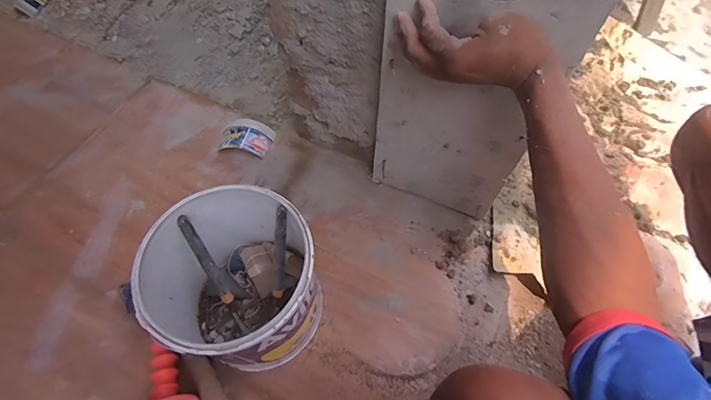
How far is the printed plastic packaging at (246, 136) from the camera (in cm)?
69.6
